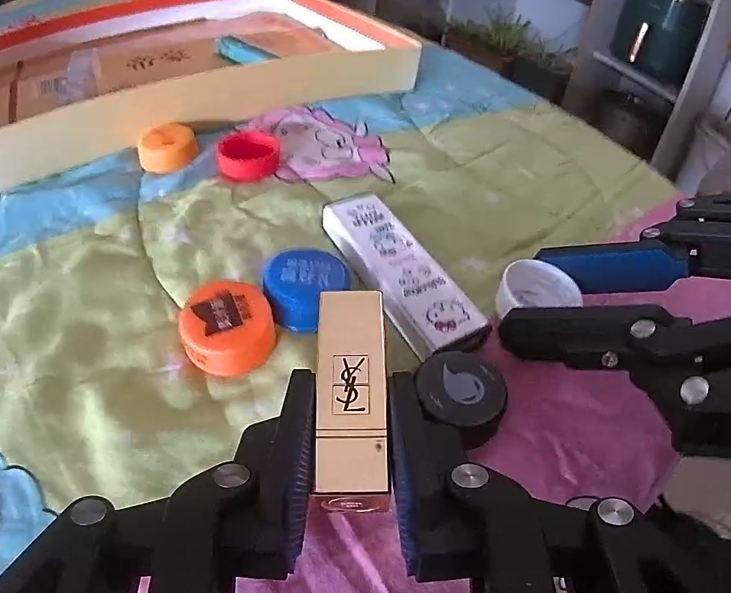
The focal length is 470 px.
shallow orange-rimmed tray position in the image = (181, 116)
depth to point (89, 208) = 17.9 cm
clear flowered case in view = false
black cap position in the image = (460, 389)
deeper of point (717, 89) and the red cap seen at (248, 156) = point (717, 89)
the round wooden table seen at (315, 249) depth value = not in this picture
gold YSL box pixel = (351, 396)
